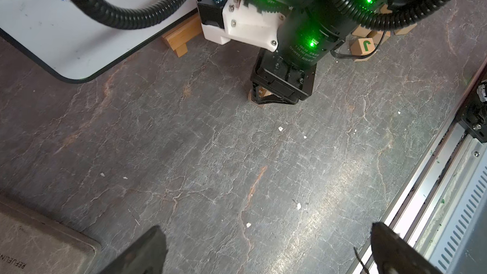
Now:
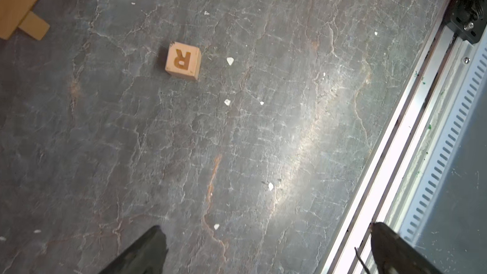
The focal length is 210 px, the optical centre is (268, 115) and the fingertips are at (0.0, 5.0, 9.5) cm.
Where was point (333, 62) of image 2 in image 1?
[363, 124]
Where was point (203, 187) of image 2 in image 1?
[247, 187]
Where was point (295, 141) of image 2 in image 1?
[325, 175]
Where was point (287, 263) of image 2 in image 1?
out of view
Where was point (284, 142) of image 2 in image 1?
[316, 173]
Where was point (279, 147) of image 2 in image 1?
[312, 176]
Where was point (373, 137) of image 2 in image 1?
[390, 194]
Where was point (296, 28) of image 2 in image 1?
[339, 93]
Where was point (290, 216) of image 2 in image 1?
[310, 240]
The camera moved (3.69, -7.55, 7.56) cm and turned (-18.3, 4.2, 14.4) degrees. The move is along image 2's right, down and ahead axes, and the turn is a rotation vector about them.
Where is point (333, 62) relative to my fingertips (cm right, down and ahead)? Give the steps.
Same point in image 1: (363, 124)
Lens distortion: small, but non-square pixels can throw off triangulation
Depth by eye ~ 29.2 cm
Right of the camera ~ 9.0 cm
Down from the camera ~ -6.9 cm
From the fingertips = (right, down, depth) - fingertips = (9.0, -6.9, 29.2) - (0.0, 5.0, 9.5) = (9.0, -11.9, 19.7) cm
Is that point where the fingertips would close? no
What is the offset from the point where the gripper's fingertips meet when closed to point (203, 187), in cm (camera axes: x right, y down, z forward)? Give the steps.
Same point in image 1: (247, 187)
Lens distortion: small
Corrected for the turn = (247, 187) rotated by (18.3, -4.2, -14.4) degrees = (243, 123)
Shift in y = 123 - 187 = -64 px
Pixels from centre = 123 - 115 = 8 px
Depth = (focal length * move down - pixels from centre * move ahead) / shift = (210 * (-7.55) - 8 * 7.56) / (-64) = (-1585.5 - 60.48) / (-64) = -1645.98 / (-64) = 25.7 cm
Right of the camera ~ -8.0 cm
Down from the camera ~ 8.2 cm
From the fingertips = (right, down, depth) - fingertips = (-8.0, 8.2, 25.7) - (0.0, 5.0, 9.5) = (-8.0, 3.2, 16.2) cm
Is that point where the fingertips would close? no
